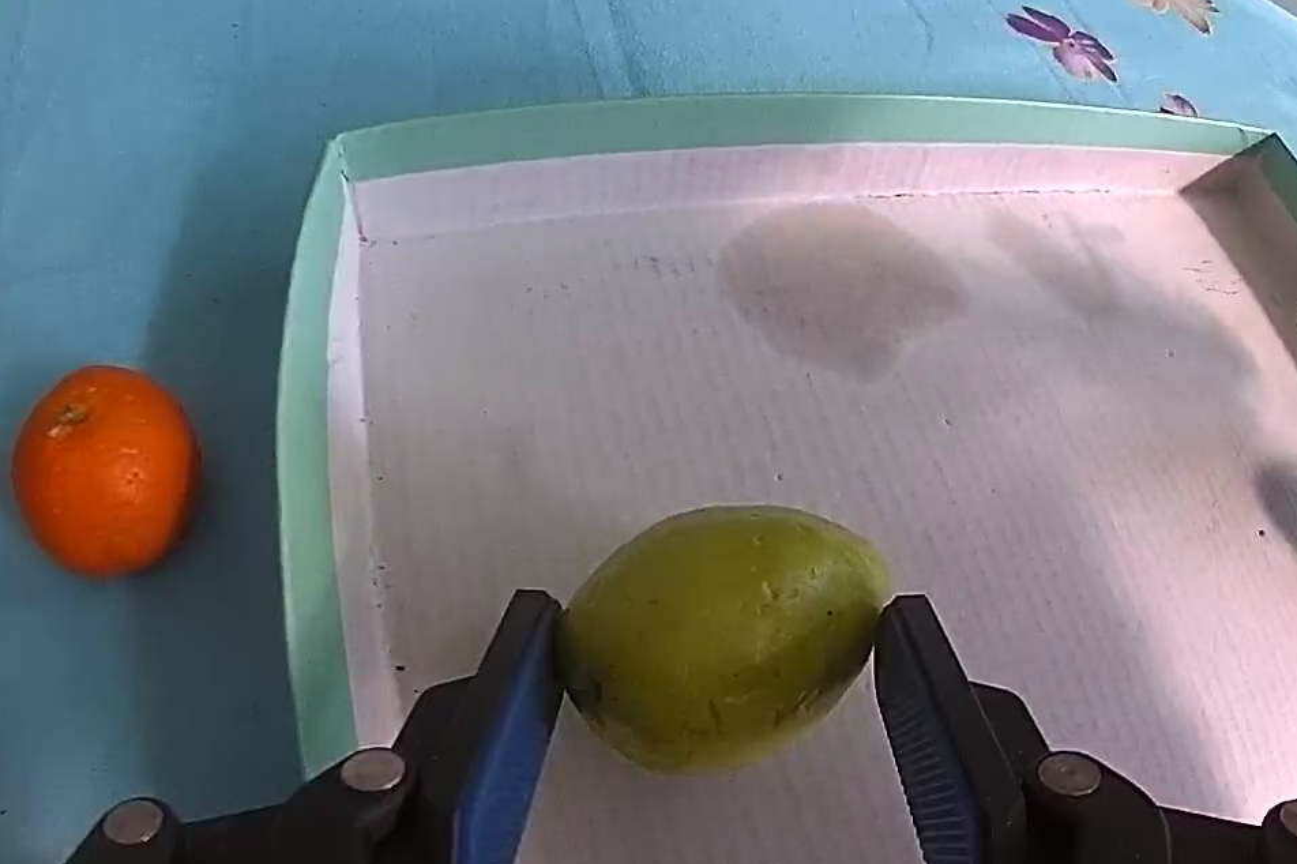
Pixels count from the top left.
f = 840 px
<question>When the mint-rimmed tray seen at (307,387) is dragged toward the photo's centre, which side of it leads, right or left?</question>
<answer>Right</answer>
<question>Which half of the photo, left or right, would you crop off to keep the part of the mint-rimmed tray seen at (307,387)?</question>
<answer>Right</answer>
